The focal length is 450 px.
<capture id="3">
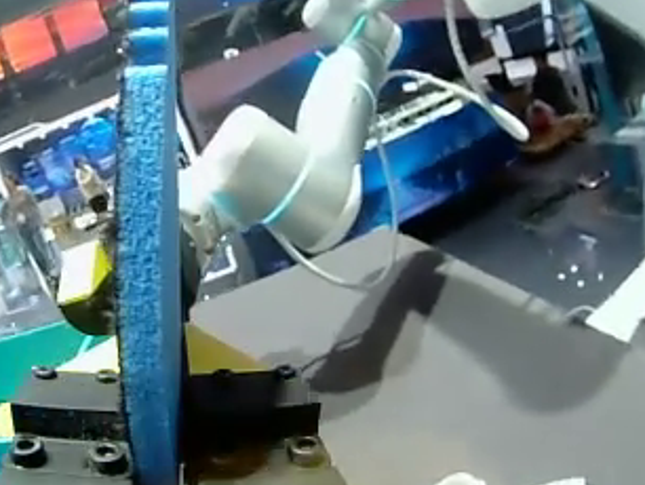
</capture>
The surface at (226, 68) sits 2.4 m from the camera.
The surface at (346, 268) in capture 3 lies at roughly 0.9 m from the camera.
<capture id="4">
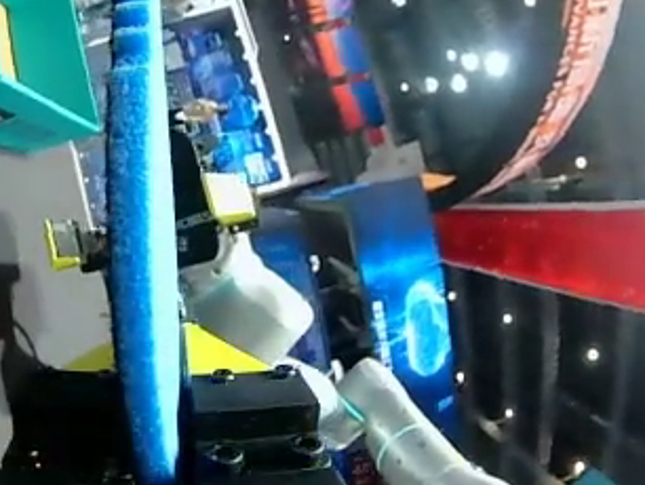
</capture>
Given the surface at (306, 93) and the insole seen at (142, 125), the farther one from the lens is the surface at (306, 93).
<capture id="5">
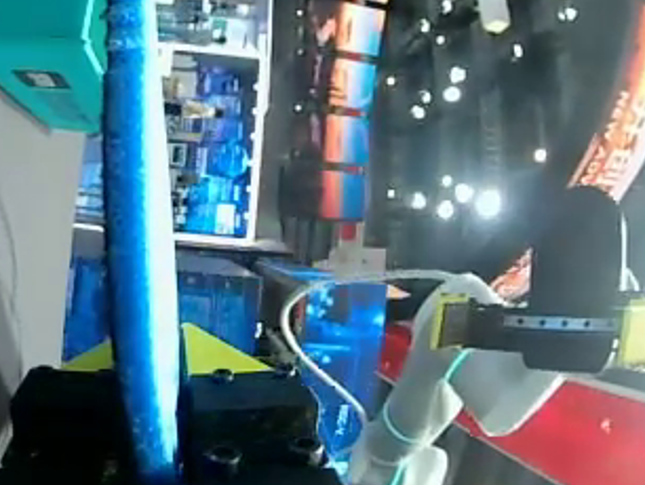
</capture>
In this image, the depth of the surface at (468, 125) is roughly 5.6 m.
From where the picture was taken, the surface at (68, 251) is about 0.8 m away.
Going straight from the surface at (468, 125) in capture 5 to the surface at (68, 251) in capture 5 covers 5.6 m.
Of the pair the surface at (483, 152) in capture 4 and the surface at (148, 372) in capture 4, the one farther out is the surface at (483, 152) in capture 4.
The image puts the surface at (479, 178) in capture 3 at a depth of 2.9 m.
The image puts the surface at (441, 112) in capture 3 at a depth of 2.7 m.
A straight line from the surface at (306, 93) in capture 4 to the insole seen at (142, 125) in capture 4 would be 6.2 m long.
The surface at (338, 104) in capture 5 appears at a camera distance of 6.3 m.
